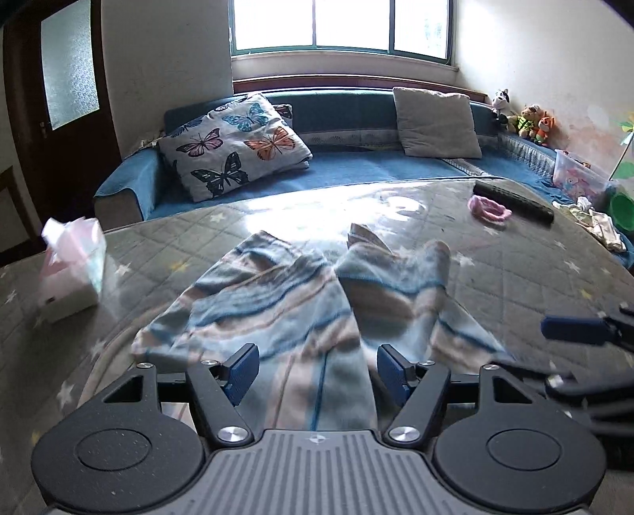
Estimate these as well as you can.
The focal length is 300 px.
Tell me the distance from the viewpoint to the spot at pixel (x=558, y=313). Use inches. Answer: Roughly 9.6in.
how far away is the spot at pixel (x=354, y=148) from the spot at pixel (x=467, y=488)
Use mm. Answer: My estimate is 1813mm.
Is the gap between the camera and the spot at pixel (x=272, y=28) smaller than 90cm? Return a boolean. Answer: False
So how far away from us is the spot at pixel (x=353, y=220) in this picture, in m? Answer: Its depth is about 0.374m.
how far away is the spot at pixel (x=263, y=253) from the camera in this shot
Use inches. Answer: About 11.6in from the camera.
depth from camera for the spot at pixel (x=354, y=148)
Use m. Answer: Close to 1.647m.
